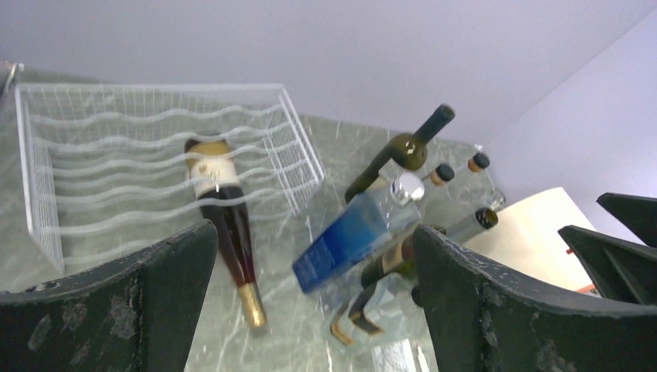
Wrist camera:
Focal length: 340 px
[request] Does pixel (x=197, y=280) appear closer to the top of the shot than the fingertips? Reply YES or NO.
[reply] NO.
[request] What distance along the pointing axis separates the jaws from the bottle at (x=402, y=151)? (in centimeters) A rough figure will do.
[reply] 33 centimeters.
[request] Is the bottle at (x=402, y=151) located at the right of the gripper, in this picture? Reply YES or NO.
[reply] YES.
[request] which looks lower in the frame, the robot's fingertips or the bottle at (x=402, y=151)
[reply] The robot's fingertips.
